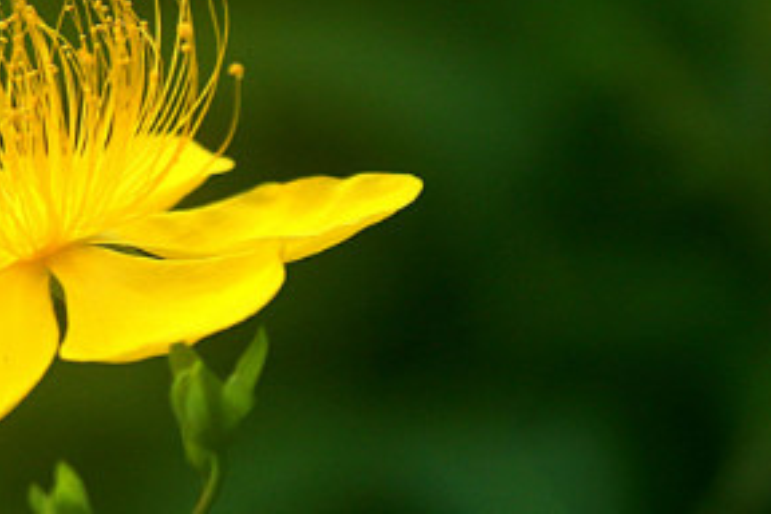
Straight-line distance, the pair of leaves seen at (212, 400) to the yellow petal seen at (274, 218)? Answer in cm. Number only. 2.6
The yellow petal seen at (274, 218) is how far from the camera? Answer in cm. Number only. 19.3
